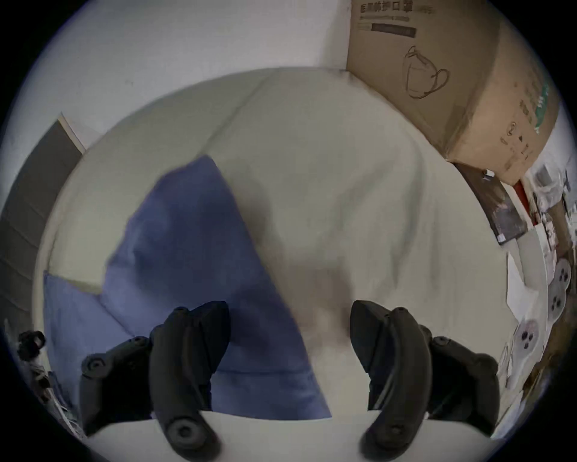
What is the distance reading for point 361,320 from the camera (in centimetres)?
9.0

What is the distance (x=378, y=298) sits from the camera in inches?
4.30

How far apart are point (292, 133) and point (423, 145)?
0.734ft

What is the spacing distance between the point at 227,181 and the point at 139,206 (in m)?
0.122

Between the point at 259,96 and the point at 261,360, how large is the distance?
1.356 feet

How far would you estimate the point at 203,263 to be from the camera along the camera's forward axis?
130 millimetres

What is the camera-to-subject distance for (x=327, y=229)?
136mm

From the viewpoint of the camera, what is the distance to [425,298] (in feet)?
0.346

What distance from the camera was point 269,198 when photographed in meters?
0.151

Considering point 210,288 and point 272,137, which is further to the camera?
point 272,137

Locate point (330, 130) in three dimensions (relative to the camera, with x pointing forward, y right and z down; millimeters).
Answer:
(204, 57, -138)

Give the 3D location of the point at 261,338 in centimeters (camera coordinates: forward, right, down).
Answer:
(10.5, -1.9, 7.6)

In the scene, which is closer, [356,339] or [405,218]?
[356,339]

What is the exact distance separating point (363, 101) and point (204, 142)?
317mm

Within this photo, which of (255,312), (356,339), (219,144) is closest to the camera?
(356,339)

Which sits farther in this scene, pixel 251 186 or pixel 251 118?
pixel 251 118

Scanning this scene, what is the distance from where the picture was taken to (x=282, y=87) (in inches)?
11.94

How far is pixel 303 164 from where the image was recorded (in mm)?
171

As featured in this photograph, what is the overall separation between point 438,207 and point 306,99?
28.8 centimetres

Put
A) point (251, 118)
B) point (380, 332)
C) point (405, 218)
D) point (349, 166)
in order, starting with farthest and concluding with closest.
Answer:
point (251, 118) → point (349, 166) → point (405, 218) → point (380, 332)

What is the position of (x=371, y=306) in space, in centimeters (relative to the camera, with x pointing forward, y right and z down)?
(9.0, 5.1, 4.5)

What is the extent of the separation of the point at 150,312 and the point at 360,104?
445 mm

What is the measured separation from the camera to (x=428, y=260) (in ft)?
0.393
